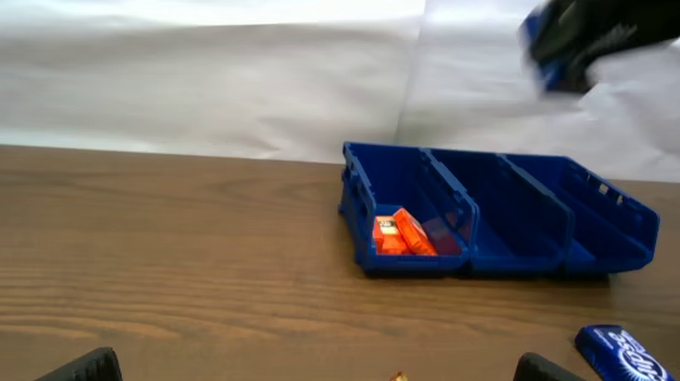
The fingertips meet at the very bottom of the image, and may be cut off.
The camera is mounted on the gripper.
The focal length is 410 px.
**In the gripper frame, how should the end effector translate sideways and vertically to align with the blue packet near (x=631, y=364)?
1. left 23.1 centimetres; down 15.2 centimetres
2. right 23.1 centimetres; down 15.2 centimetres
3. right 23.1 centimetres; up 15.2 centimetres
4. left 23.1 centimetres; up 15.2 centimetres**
2

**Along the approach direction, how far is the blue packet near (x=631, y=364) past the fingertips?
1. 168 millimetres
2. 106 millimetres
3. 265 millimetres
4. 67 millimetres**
1

